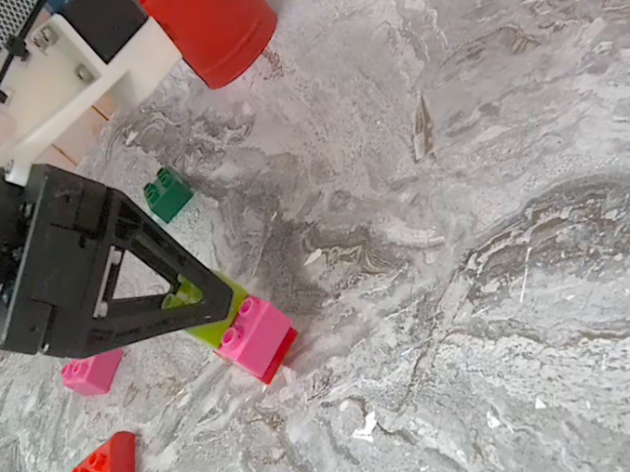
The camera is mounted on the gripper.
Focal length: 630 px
Prompt: Camera-to-spot at pixel <64, 319> range?
A: 4.9 cm B: 24.1 cm C: 14.2 cm D: 8.4 cm
Response: B: 24.1 cm

Prompt: What's the camera depth reading for the spot at pixel <415, 75>?
A: 41.5 cm B: 28.3 cm
Response: A: 41.5 cm

Prompt: The spot at pixel <432, 81> vs the spot at pixel <515, 204>: is the first one farther from the camera?
A: Yes B: No
Response: A: Yes

Prompt: The spot at pixel <231, 223> vs the spot at pixel <345, 353>: how much deeper into the scene is the first?
A: 27.9 cm B: 14.9 cm
Response: B: 14.9 cm

Prompt: Find the depth of the spot at pixel <474, 112>.
A: 64.4 cm B: 35.6 cm
Response: B: 35.6 cm

Prompt: How far do you reckon the spot at pixel <415, 75> is from the spot at pixel <474, 112>?
A: 7.1 cm B: 3.4 cm
Response: A: 7.1 cm

